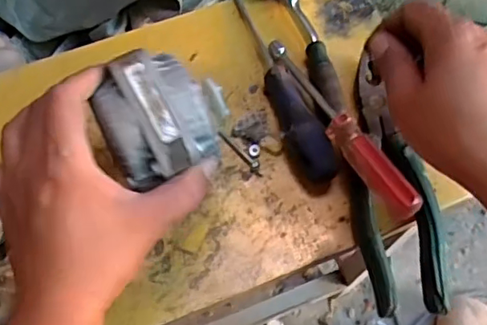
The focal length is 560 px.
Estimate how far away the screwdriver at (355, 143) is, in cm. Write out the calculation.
Opposite edges: (268, 48), (414, 214)
True size parallel to the image plane: about 16.2 cm
Size in the image = sqrt((414 - 268)^2 + (214 - 48)^2) = 221 px
Depth = focal length * true size / size in the image = 560 * 16.2 / 221 = 41.0 cm
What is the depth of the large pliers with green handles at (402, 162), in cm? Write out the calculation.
Opposite edges: (362, 54), (397, 305)
True size parallel to the image plane: about 18.3 cm
Size in the image = sqrt((397 - 362)^2 + (305 - 54)^2) = 253 px
Depth = focal length * true size / size in the image = 560 * 18.3 / 253 = 40.5 cm
